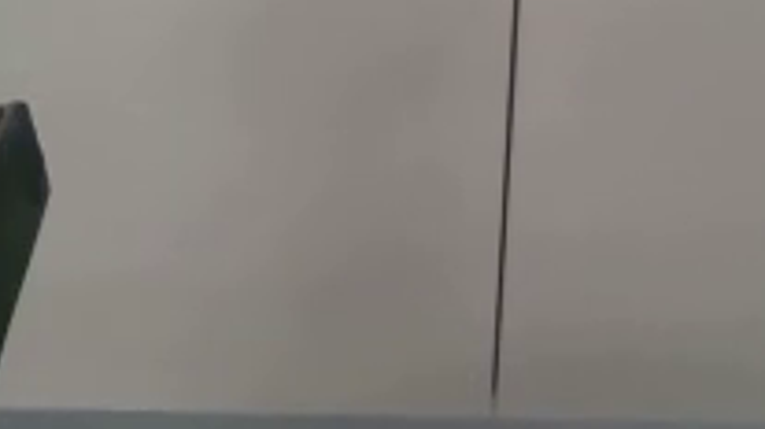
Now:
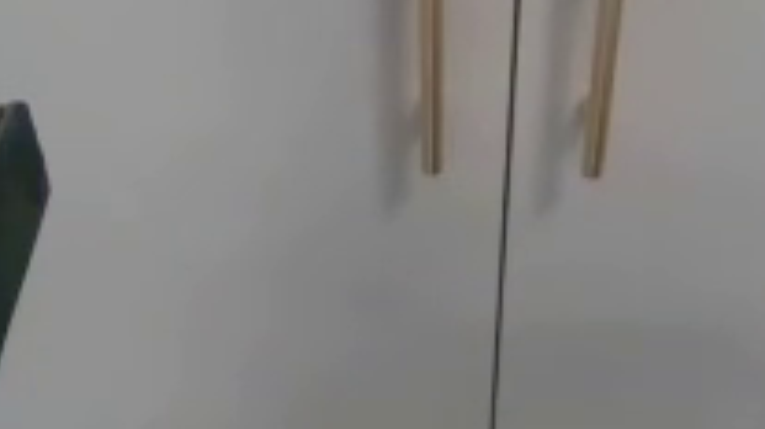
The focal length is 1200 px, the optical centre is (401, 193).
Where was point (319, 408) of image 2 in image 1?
[294, 148]
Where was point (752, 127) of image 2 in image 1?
out of view
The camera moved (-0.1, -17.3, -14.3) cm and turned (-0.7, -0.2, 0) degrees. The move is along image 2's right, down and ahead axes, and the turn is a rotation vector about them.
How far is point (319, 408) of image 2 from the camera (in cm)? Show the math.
Match in image 1: (294, 148)
Lens distortion: small
With the camera's turn undone = (294, 148) rotated by (0.7, 0.2, 0) degrees = (298, 133)
Parallax in y = 133 − 408 = -275 px
Pixels from centre = 133 − 193 = -60 px
Depth = (focal length × move down − pixels from centre × move ahead) ÷ parallax = (1200 × (-17.3) − (-60) × (-14.3)) ÷ (-275) = (-20760 − 858) ÷ (-275) = -21618 ÷ (-275) = 78.6 cm
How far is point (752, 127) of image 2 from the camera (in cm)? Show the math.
Match in image 1: out of view, so can't triangulate
Depth ≈ 61.6 cm
